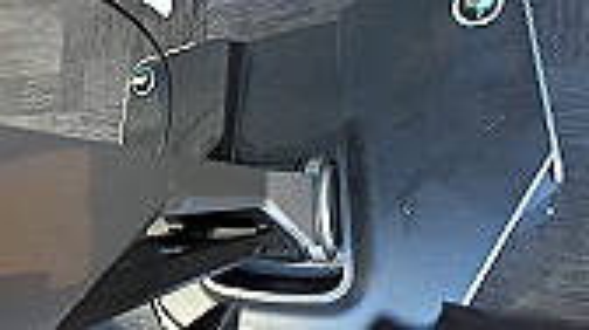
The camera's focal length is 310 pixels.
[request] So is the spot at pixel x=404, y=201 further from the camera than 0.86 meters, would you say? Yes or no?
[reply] No.
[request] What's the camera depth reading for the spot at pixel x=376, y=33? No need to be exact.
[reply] 0.41 meters.
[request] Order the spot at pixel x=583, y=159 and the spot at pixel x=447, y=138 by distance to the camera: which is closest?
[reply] The spot at pixel x=447, y=138.
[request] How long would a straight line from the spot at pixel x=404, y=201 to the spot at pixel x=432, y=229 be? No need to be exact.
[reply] 0.04 meters.
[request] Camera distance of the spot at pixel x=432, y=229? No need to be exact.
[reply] 0.34 meters.
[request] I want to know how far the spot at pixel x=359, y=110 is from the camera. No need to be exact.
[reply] 0.39 meters.
